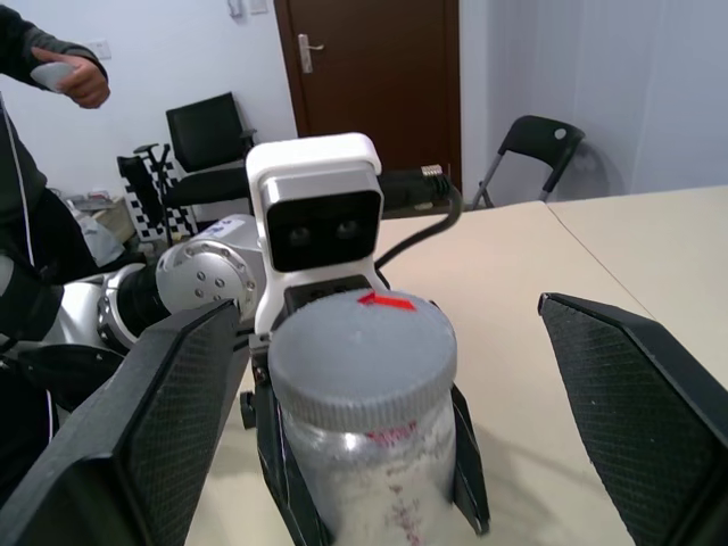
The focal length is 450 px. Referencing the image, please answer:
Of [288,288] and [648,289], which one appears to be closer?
[288,288]

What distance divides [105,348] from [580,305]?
30.8 cm

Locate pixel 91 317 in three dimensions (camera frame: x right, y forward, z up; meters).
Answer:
(-0.182, 0.303, -0.033)

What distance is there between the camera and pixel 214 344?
0.288 feet

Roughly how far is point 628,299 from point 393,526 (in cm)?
42.0

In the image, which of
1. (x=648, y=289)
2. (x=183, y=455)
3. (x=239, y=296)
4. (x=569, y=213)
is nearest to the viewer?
(x=183, y=455)

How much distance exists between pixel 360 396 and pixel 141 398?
45 mm

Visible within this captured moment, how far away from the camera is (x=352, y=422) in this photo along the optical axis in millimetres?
93

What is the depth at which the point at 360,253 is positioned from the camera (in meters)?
0.18

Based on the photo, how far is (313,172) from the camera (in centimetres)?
15.7

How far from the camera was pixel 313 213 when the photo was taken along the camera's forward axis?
6.16 inches

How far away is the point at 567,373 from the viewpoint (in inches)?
3.62

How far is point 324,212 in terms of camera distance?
0.517 ft

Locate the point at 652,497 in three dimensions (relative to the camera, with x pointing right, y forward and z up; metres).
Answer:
(0.044, 0.066, -0.034)

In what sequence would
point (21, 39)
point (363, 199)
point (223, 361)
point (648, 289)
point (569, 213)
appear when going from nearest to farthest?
point (223, 361) < point (363, 199) < point (648, 289) < point (569, 213) < point (21, 39)

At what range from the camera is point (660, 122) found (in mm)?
930

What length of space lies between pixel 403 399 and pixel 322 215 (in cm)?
8.3

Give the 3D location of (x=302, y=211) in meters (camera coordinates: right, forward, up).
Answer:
(-0.019, 0.154, 0.020)

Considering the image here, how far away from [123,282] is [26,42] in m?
0.82

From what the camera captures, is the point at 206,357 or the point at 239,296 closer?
the point at 206,357

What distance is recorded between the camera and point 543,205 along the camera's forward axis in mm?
671
